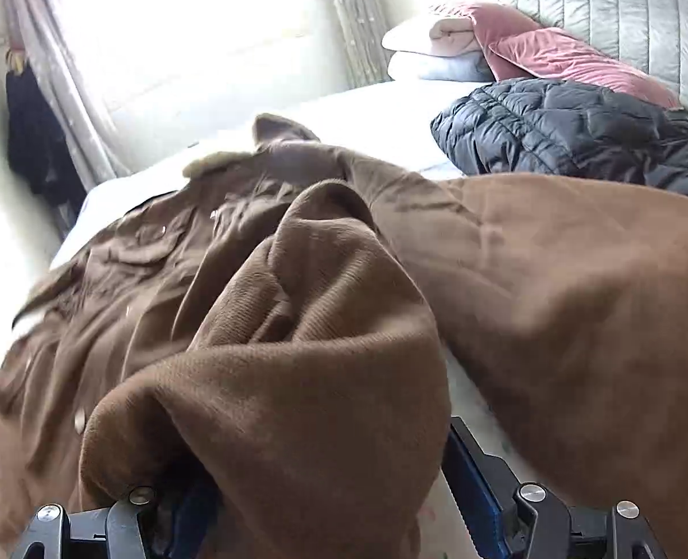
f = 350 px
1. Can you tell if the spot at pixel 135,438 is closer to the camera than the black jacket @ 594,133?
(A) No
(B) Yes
(B) Yes
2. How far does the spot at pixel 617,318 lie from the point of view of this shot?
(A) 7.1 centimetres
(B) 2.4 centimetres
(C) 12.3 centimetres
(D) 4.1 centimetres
(C) 12.3 centimetres
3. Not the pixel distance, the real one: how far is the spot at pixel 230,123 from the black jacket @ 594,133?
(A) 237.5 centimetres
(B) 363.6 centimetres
(A) 237.5 centimetres
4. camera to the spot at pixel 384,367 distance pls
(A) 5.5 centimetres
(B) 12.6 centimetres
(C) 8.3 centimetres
(C) 8.3 centimetres
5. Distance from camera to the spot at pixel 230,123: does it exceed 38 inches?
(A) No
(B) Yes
(B) Yes
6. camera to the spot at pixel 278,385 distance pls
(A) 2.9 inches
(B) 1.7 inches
(A) 2.9 inches
